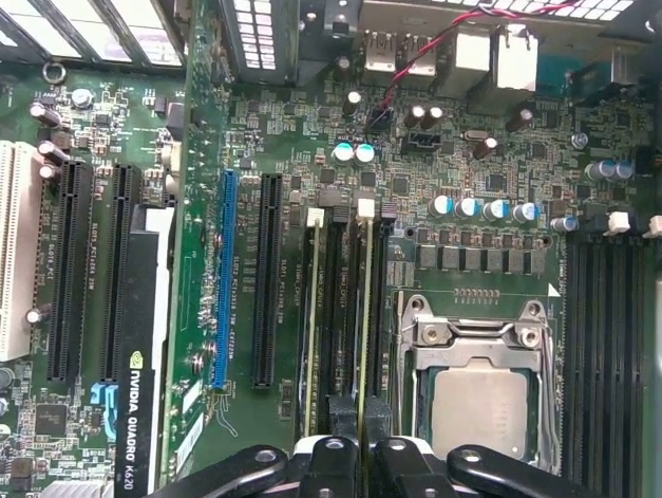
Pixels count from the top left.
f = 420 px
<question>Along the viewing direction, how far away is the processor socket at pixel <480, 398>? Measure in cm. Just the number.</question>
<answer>18.3</answer>
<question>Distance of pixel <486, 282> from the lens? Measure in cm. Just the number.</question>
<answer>19.4</answer>
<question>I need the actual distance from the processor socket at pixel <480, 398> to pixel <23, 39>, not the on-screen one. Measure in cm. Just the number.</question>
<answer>23.8</answer>
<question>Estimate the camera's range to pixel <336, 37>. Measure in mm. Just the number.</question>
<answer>177</answer>
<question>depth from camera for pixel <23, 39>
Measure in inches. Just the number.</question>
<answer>6.4</answer>
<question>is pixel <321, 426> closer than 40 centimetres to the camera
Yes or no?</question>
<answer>yes</answer>
